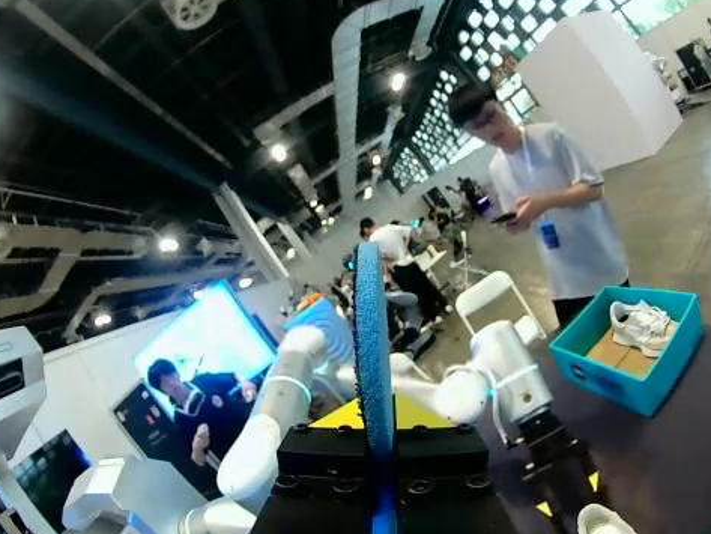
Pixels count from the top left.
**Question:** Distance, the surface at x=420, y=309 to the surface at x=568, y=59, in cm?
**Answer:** About 488.6 cm

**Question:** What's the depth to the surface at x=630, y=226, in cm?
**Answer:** About 247.1 cm

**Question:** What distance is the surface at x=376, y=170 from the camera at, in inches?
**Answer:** About 289.3 in

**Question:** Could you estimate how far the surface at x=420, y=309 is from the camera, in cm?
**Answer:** About 417.8 cm

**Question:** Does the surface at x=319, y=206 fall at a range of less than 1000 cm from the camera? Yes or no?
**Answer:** Yes

